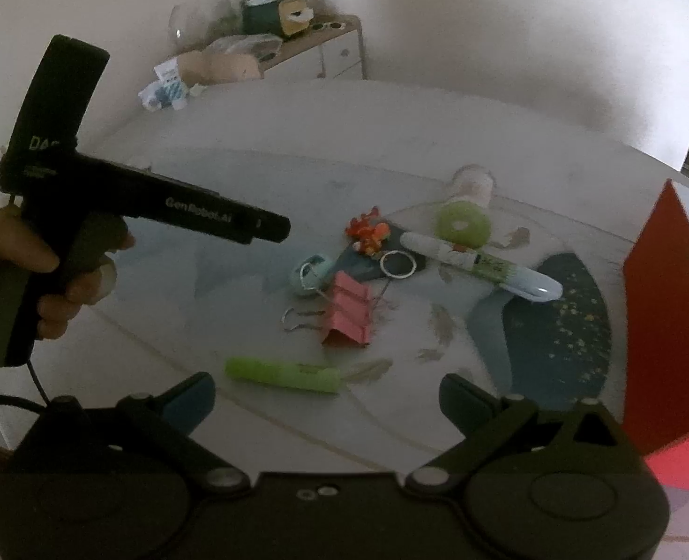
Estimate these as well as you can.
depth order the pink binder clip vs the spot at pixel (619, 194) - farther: The spot at pixel (619, 194).
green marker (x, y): (282, 374)
